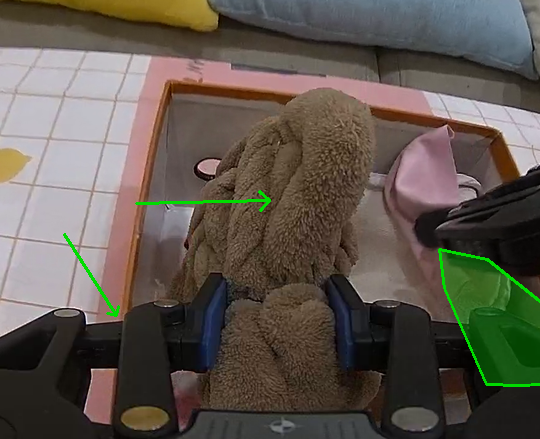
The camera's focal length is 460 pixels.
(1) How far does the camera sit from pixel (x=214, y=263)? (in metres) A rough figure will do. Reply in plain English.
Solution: Pixel (x=214, y=263) sits 0.15 meters from the camera.
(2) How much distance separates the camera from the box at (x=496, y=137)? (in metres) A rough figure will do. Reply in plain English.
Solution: The distance between the lens and the box at (x=496, y=137) is 0.28 meters.
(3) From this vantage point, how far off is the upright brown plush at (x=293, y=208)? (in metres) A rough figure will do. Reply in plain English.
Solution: The z-distance from the camera to the upright brown plush at (x=293, y=208) is 0.14 meters.
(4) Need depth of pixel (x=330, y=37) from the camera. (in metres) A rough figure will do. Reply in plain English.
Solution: Relative to the camera, pixel (x=330, y=37) sits at a depth of 0.50 meters.
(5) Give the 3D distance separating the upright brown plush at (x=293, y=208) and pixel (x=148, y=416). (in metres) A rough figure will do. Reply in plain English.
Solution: The estimated distance from pixel (x=148, y=416) to the upright brown plush at (x=293, y=208) is 0.08 meters.
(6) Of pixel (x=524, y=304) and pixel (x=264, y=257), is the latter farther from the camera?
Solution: no
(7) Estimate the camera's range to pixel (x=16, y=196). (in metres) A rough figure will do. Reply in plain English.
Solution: Measured from the camera, pixel (x=16, y=196) is 0.31 meters away.
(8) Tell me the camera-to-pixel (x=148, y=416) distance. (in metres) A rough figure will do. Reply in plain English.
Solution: From where the picture was taken, pixel (x=148, y=416) is about 0.06 meters away.
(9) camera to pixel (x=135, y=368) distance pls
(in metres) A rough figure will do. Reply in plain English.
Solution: Seen from the camera, pixel (x=135, y=368) lies at a depth of 0.08 meters.
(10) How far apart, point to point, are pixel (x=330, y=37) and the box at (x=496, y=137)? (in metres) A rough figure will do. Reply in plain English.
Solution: A string stretched from pixel (x=330, y=37) to the box at (x=496, y=137) would measure 0.28 meters.
